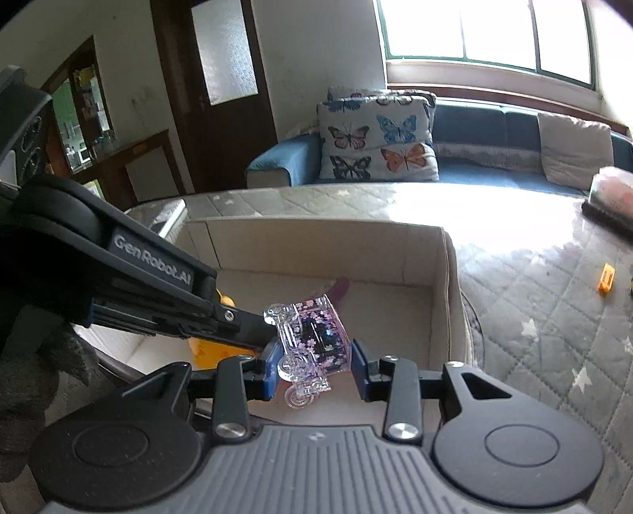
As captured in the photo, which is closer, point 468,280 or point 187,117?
point 468,280

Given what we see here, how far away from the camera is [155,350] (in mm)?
247

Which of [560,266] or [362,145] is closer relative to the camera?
[560,266]

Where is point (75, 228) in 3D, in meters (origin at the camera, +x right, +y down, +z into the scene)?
(-0.070, -0.013, 0.064)

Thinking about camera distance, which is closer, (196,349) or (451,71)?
(196,349)

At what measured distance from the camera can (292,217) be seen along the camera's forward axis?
270 mm

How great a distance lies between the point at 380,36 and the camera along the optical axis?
130.6 cm

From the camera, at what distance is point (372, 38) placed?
1.329 metres

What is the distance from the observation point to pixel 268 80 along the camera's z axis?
1629mm

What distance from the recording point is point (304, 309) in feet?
0.495

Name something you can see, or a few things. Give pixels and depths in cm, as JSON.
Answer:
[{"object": "butterfly pillow", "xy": [376, 138], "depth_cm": 135.9}]

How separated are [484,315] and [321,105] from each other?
1.523 m

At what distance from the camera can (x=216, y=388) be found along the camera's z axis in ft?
0.240

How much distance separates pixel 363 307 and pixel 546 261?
232 mm

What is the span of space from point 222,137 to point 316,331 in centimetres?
240.1

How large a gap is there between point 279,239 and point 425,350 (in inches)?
6.71

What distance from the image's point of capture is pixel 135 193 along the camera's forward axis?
8.041 feet

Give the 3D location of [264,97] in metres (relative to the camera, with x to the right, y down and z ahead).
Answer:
(-0.344, -1.192, 1.705)
